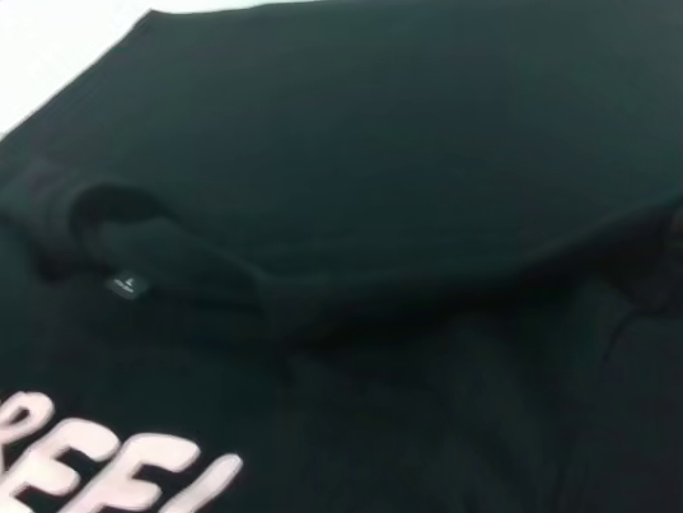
Going straight from the small label at (127, 284) to the shirt at (431, 217) covers 158 mm.
From where the picture was taken, the shirt at (431, 217) is about 375 mm away.
From the viewpoint of this photo, the small label at (127, 284) is 396 mm away.
The camera's distance to the spot at (346, 471) comes out to 281 mm.
Taking the spot at (202, 503) as the reference, the spot at (246, 167) is farther away by 173 mm.
The actual distance between the spot at (288, 138) and the spot at (3, 119) is close to 285 mm.
